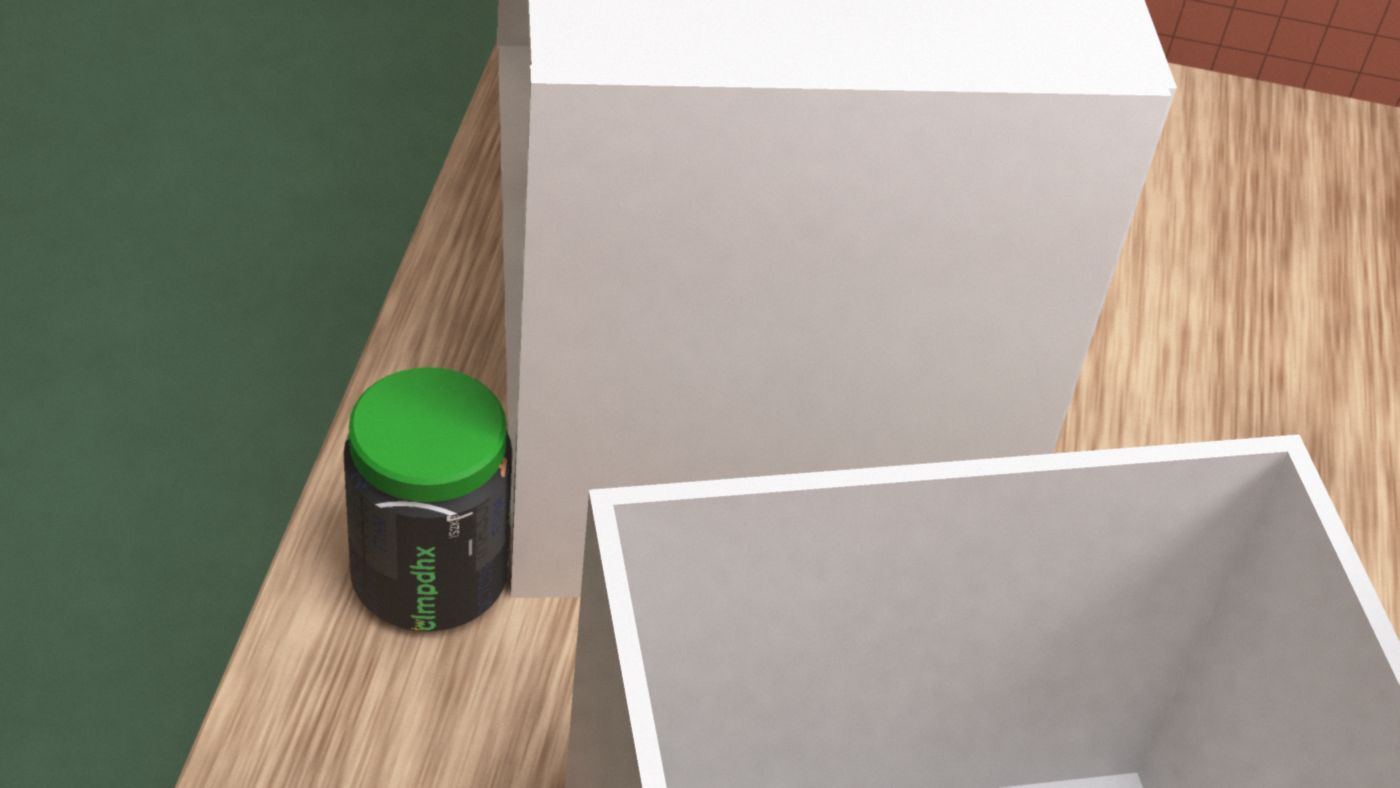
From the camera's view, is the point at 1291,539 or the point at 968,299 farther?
the point at 968,299

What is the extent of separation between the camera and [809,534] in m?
0.720

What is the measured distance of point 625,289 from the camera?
0.787m

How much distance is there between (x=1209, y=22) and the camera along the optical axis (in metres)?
1.217

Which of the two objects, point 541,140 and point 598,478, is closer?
point 541,140

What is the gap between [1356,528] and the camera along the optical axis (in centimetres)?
100.4

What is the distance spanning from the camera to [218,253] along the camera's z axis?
6.517ft

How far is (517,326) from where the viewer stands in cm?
103.1

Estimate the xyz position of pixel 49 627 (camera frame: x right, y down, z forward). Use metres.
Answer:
(-0.536, 0.192, 1.679)

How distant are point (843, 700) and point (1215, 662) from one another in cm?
14.8

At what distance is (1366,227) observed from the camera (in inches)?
45.57

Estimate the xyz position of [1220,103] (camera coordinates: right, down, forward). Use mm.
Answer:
(312, -174, 1221)

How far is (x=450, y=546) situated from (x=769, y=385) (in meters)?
0.153

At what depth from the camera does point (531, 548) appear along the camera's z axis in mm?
903

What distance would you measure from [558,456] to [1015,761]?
0.766 feet

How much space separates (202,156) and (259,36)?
0.202 meters

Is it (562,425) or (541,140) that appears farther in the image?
(562,425)
